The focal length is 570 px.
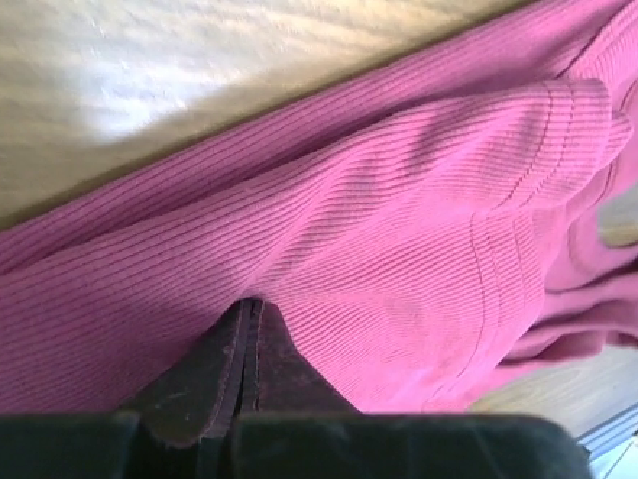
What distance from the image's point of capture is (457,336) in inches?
8.88

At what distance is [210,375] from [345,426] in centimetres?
6.1

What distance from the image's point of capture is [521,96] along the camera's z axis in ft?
0.501

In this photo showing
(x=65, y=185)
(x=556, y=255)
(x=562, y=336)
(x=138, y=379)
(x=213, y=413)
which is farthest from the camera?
(x=562, y=336)

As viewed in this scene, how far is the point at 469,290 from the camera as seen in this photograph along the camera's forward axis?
0.210m

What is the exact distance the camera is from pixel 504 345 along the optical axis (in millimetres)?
249

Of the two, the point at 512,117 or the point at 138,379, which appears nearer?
the point at 138,379

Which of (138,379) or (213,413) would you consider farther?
(138,379)

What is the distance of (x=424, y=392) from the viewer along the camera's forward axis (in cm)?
24.0

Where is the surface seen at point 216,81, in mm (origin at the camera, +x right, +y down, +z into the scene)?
(-21, -32, 113)

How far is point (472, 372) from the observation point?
0.829 ft

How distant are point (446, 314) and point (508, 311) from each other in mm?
35

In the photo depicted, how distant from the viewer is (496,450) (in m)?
0.033

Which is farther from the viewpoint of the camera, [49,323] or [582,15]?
[582,15]

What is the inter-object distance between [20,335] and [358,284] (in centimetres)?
9.9

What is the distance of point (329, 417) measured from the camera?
34 millimetres

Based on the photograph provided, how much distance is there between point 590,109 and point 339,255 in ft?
0.266

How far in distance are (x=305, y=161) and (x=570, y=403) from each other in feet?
1.353

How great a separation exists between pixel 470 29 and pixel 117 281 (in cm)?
11.1

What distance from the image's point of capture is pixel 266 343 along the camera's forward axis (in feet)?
0.351

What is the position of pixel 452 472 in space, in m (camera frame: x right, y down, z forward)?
(0.007, 0.013, 0.032)

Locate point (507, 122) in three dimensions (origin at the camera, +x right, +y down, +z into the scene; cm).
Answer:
(4.9, -3.1, 15.4)

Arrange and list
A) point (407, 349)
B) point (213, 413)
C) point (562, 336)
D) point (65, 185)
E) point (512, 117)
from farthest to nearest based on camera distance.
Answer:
point (562, 336)
point (407, 349)
point (512, 117)
point (65, 185)
point (213, 413)
